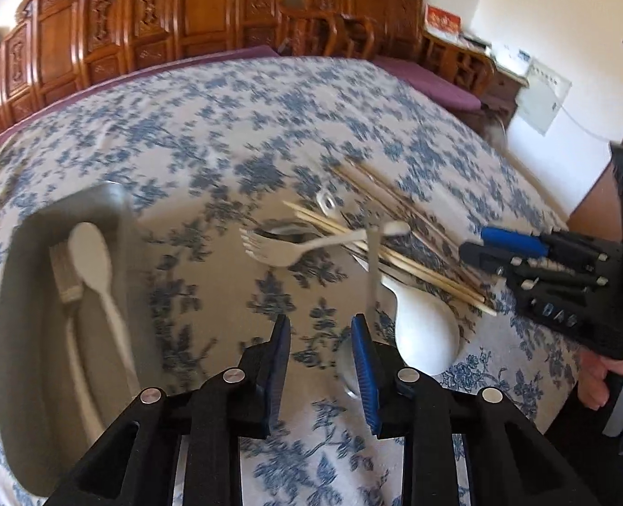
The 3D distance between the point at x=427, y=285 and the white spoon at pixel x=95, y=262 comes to 267 mm.
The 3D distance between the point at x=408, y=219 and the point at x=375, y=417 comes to 219 mm.
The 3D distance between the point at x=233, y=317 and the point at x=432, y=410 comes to 146 mm.
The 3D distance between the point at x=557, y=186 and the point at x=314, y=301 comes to 1827 mm.
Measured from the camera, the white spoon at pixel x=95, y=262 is 170 mm away.
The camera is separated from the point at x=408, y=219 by 257 mm.
